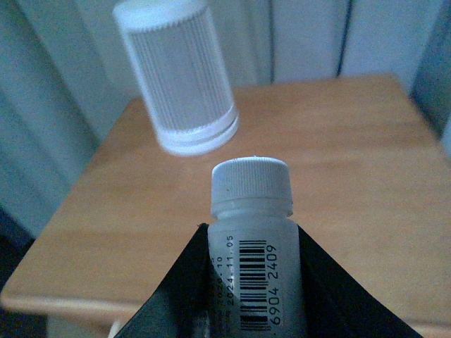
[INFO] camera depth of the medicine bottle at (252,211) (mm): 80
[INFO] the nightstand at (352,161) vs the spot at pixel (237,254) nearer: spot at pixel (237,254)
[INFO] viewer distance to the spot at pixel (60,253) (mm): 310
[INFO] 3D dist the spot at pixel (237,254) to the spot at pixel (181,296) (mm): 18
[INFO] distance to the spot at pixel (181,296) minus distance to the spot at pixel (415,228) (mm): -179
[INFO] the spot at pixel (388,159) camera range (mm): 307
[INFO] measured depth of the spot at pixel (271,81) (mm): 465
